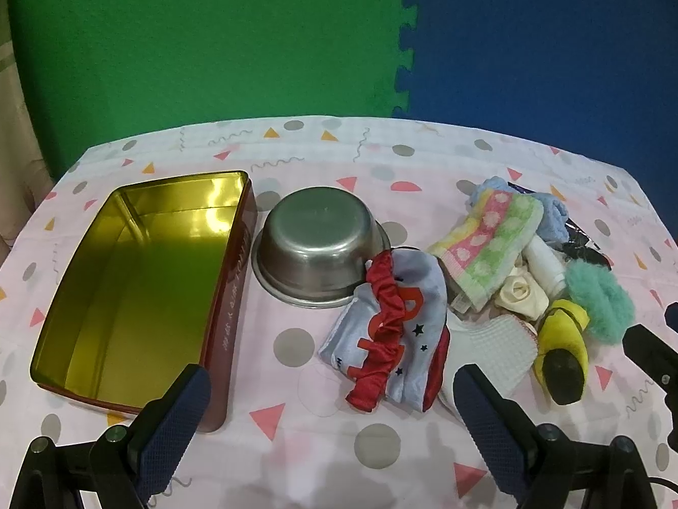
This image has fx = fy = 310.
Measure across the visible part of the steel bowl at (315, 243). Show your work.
Physical size ≈ 11.3 cm
Edges: (278, 298), (354, 195)
Size in the image = √((354 − 278)² + (298 − 195)²) = 128 px
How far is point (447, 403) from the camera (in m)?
0.193
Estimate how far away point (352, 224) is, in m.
0.255
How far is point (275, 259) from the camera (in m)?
0.254
